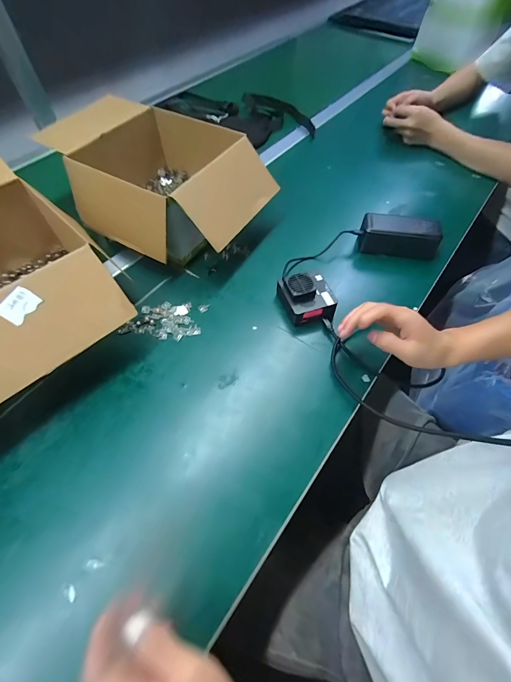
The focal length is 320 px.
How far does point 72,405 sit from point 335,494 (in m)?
0.447

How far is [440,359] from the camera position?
1.280ft

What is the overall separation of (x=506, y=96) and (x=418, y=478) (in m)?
1.082

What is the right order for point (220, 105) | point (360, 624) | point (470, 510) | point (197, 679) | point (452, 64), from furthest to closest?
point (452, 64) → point (220, 105) → point (360, 624) → point (470, 510) → point (197, 679)

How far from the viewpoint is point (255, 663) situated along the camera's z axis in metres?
0.473

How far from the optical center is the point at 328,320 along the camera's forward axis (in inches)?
19.21

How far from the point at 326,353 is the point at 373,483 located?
0.258m

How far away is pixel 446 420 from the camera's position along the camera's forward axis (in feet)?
1.834

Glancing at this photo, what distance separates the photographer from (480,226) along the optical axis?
2.882ft

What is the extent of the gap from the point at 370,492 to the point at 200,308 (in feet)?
1.406

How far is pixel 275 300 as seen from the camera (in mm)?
536

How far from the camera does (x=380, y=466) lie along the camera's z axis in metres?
0.538

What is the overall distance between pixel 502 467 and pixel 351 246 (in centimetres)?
40.4

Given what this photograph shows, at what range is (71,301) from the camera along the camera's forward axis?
385 millimetres

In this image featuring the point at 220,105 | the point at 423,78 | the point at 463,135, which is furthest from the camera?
the point at 423,78

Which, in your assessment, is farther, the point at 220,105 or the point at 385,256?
the point at 220,105

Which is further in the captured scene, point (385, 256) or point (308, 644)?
point (385, 256)

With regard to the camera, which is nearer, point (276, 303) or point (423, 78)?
point (276, 303)

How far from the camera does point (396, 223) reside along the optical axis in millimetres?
550

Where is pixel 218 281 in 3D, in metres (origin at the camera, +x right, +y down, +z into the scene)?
(-0.063, -0.102, 0.548)

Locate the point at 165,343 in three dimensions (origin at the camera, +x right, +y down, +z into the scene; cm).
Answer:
(-13.7, 0.3, 47.9)

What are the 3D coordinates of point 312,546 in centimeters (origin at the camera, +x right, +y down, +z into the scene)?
(9.4, 34.0, 52.4)

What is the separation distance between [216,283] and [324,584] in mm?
484
